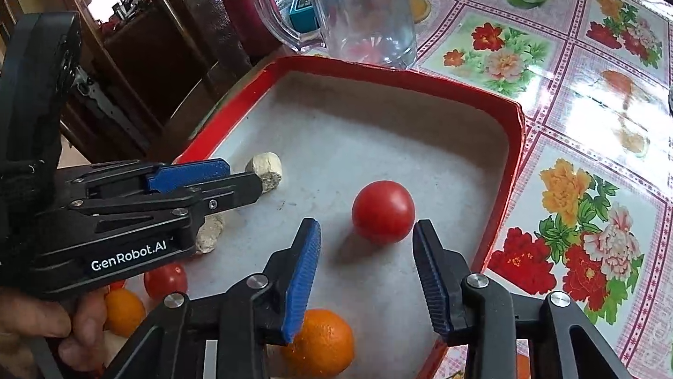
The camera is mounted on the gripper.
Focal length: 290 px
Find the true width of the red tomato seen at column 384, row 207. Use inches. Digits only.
1.2
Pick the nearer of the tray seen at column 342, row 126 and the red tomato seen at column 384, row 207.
red tomato
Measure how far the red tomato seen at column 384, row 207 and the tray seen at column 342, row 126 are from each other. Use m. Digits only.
0.089
